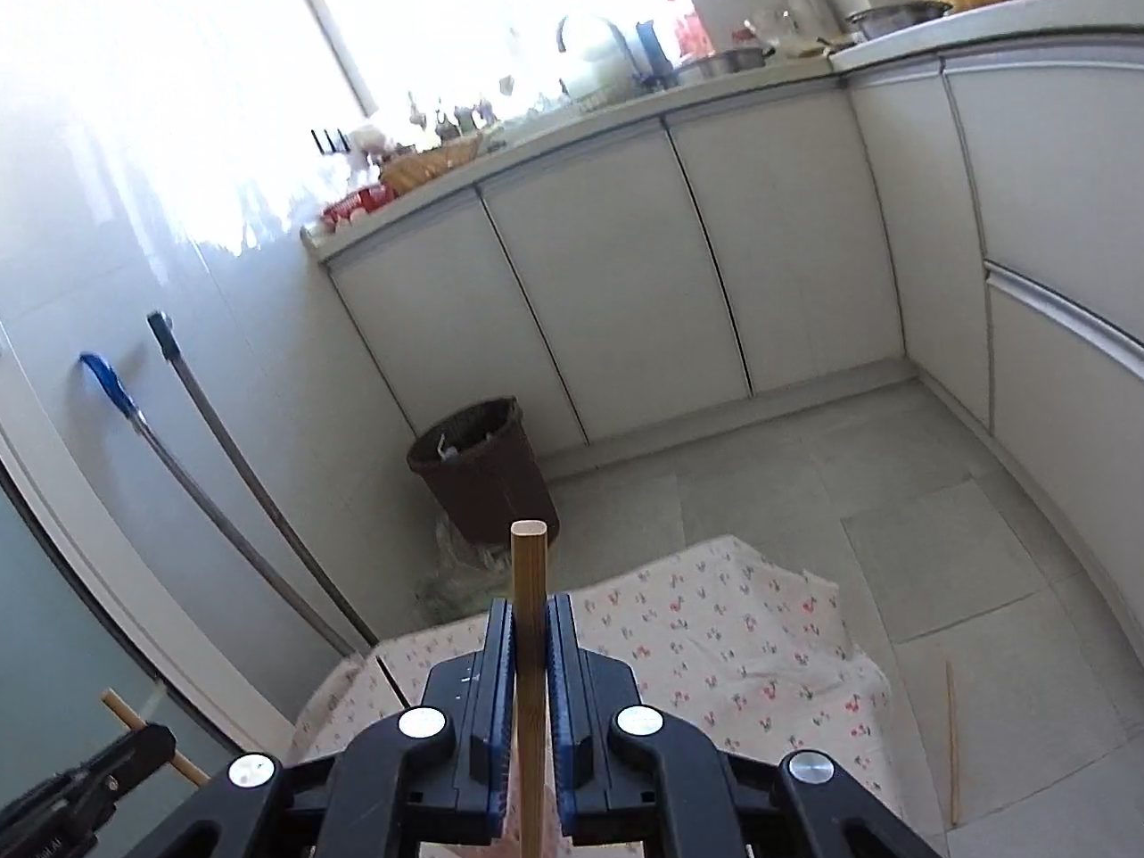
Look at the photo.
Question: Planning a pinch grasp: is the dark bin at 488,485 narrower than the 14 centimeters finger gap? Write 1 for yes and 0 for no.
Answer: 0

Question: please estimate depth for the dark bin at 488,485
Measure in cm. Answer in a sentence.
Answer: Looking through the camera, the dark bin at 488,485 is about 107 centimeters away.

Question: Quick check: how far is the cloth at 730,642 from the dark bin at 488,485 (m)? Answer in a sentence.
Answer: Between the cloth at 730,642 and the dark bin at 488,485, the distance is 0.67 meters.

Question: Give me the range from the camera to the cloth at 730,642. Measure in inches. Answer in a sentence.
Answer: The distance from the camera to the cloth at 730,642 is 19 inches.

